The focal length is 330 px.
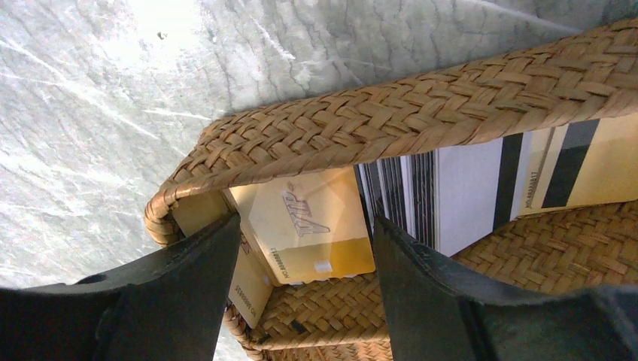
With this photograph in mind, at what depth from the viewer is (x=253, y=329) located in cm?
16.9

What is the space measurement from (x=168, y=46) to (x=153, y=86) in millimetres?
21

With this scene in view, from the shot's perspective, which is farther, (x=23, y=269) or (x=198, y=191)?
(x=23, y=269)

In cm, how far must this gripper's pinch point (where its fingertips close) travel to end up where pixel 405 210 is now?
4.8

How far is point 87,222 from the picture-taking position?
202mm

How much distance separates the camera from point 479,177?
15.3cm

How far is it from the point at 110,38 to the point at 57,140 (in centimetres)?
6.9

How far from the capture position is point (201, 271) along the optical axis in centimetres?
10.2

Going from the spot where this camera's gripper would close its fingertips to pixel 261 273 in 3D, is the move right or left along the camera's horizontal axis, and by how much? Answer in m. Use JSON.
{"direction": "left", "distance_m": 0.025}

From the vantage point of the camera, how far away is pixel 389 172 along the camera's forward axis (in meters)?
0.141

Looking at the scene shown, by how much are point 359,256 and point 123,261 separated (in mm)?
166

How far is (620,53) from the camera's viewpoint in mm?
104

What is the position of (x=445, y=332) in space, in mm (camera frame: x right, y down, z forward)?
(26, 30, 65)

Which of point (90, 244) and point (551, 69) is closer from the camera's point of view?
point (551, 69)

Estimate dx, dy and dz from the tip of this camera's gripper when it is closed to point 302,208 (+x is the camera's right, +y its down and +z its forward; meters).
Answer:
(-0.002, -0.005, 0.008)

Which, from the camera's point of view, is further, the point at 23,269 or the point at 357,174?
the point at 23,269

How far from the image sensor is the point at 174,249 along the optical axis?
0.098 metres

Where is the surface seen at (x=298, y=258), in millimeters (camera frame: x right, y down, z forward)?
(-11, 41, 176)

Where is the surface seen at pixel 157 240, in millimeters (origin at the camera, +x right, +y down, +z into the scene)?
(-58, 21, 116)

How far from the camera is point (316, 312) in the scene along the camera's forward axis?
0.559ft

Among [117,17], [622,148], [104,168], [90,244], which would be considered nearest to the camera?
[117,17]

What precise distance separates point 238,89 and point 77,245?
0.166 metres

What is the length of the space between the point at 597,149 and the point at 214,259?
17.8cm

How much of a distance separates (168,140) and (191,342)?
105 millimetres

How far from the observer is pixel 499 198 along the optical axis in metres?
0.164

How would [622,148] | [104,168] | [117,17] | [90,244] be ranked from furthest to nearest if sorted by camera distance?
[90,244] → [104,168] → [622,148] → [117,17]

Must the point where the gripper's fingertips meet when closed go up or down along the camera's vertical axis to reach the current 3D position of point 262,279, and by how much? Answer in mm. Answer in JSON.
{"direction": "down", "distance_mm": 35}
